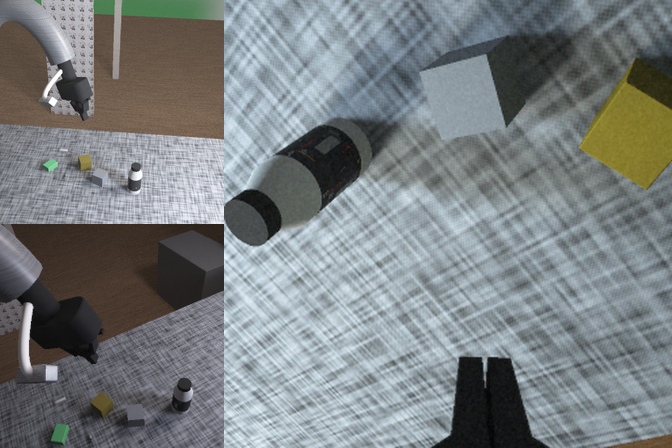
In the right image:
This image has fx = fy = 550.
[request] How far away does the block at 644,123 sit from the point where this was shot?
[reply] 267 mm
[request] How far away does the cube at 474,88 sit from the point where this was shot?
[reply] 292 mm
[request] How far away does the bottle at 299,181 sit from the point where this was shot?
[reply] 320 mm
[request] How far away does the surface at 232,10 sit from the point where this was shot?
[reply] 370 mm
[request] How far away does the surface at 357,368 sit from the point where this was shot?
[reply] 519 mm
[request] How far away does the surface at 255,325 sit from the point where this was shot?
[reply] 546 mm
